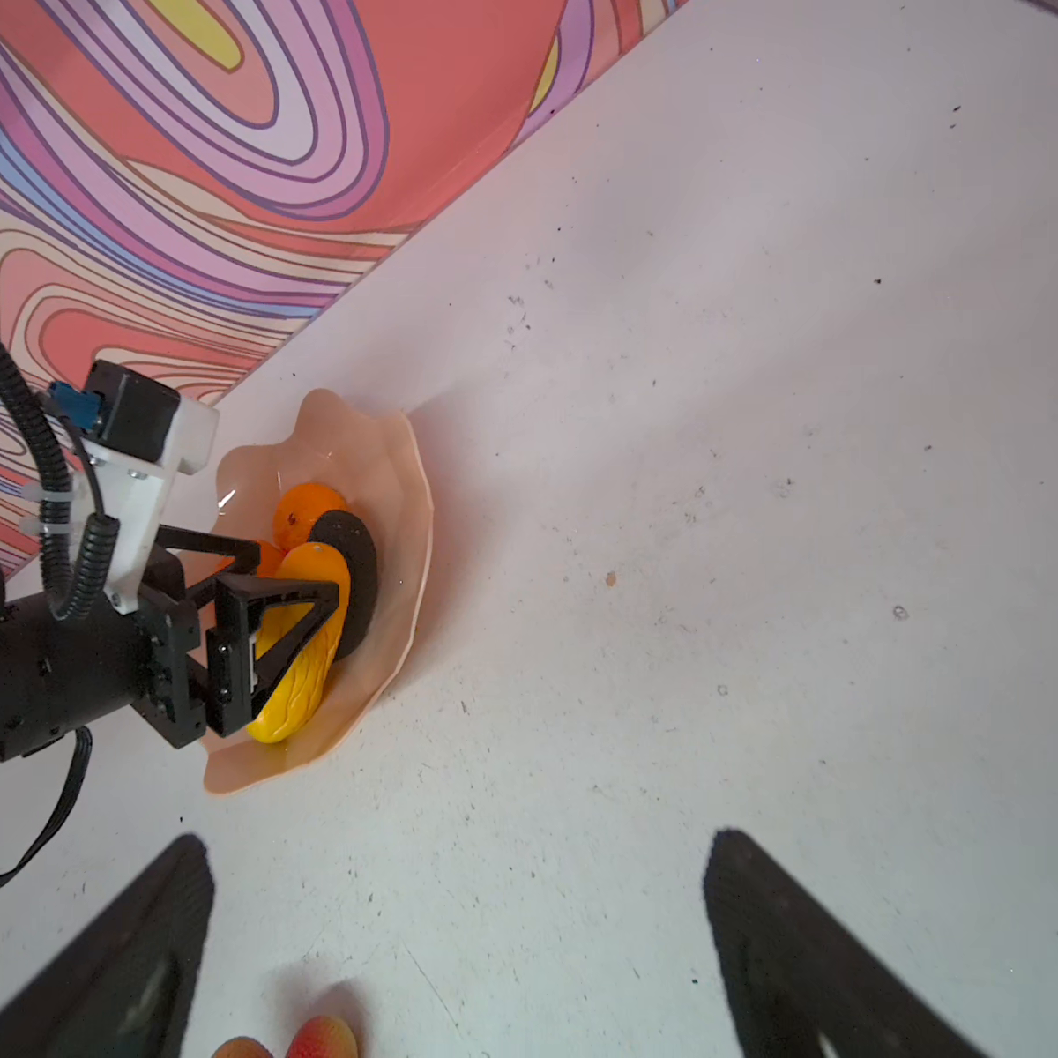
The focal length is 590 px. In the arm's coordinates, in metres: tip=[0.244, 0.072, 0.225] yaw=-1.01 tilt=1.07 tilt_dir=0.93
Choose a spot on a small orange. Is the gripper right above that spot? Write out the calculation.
Small orange: pixel (309, 501)
Going straight down, the gripper lands at: (727, 863)
Gap right in the image ~ -0.226 m
Gap up in the image ~ 0.216 m
Image right, in the arm's axes = (cos(yaw), sin(yaw)) = (cos(-1.01), sin(-1.01)) = (0.532, -0.847)
Image up, in the arm's axes = (-sin(yaw), cos(yaw)) = (0.847, 0.532)
Move = gap right * image right + gap up * image up = -0.226 * (0.532, -0.847) + 0.216 * (0.847, 0.532) = (0.063, 0.306) m
Target = tip + move = (0.244, 0.072) + (0.063, 0.306) = (0.307, 0.378) m
Length of the move = sqrt(0.063**2 + 0.306**2) = 0.312 m
Lined up (within 0.02 m)? 0.312 >= 0.02, so no
